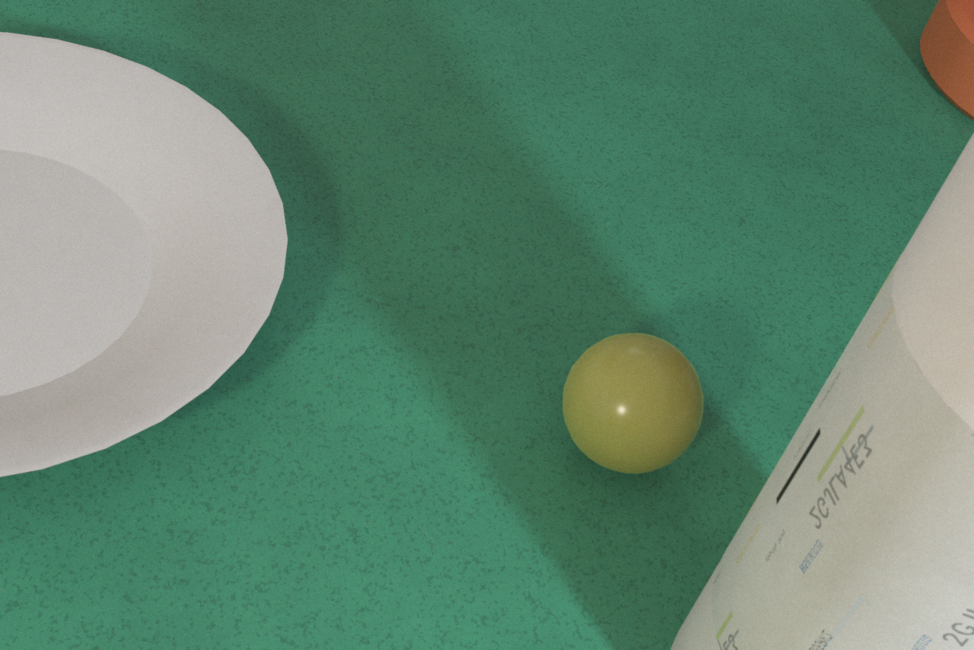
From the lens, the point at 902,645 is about 26.0 centimeters away.
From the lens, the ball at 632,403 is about 36.5 centimeters away.
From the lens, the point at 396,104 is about 49.9 centimeters away.
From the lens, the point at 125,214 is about 42.4 centimeters away.
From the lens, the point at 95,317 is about 39.1 centimeters away.
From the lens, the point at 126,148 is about 43.8 centimeters away.
